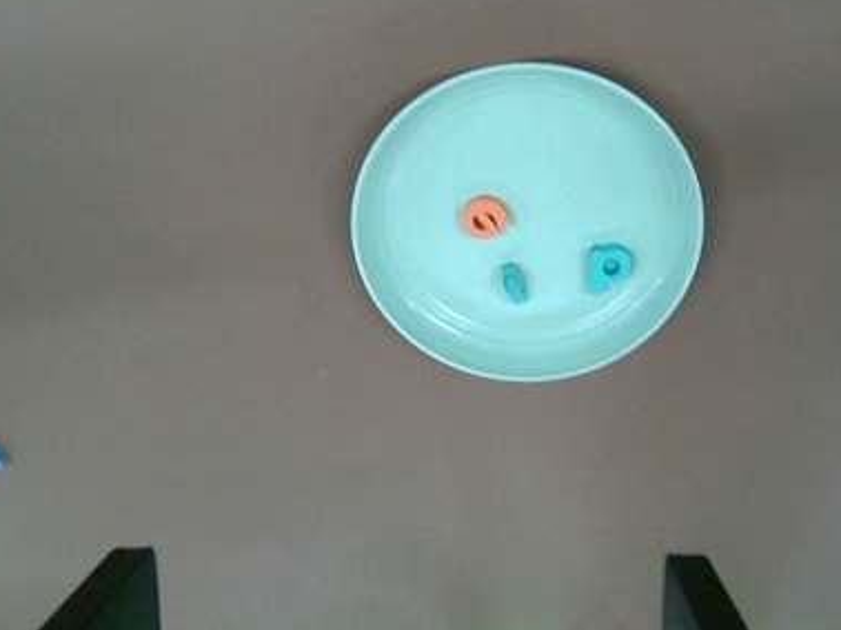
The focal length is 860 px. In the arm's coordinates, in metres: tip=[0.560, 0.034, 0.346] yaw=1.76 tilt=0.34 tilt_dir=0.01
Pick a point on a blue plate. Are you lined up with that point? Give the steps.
Blue plate: at (538, 300)
Spot straight below the gripper: (485, 98)
Error right in the picture ≈ 0.031 m
Error up in the picture ≈ -0.128 m
Picture right, in the arm's axes = (cos(yaw), sin(yaw)) = (cos(1.76), sin(1.76)) = (-0.188, 0.982)
Picture up, in the arm's axes = (-sin(yaw), cos(yaw)) = (-0.982, -0.188)
Move = error right × picture right + error up × picture up = 0.031 × (-0.188, 0.982) + (-0.128) × (-0.982, -0.188) = (0.120, 0.055) m
Goal = tip + move = (0.560, 0.034) + (0.120, 0.055) = (0.680, 0.089) m
Length of the move = √(0.120² + 0.055²) = 0.132 m
Lined up (within 0.02 m)? 0.132 ≥ 0.02, so no
